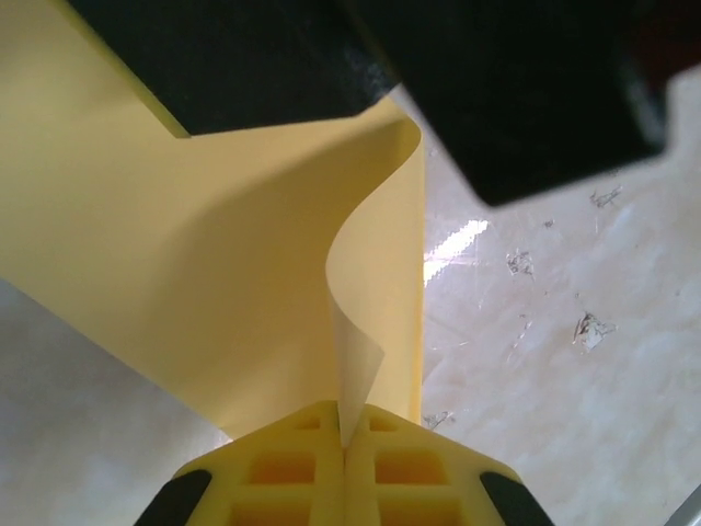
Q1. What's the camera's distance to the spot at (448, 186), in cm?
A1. The camera is 12.4 centimetres from the spot at (448, 186).

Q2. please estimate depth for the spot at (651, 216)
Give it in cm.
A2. The camera is 14.9 centimetres from the spot at (651, 216).

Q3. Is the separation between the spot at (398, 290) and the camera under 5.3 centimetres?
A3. no

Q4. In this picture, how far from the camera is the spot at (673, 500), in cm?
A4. Around 18.1 centimetres.

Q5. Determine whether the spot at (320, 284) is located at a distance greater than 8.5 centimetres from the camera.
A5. yes

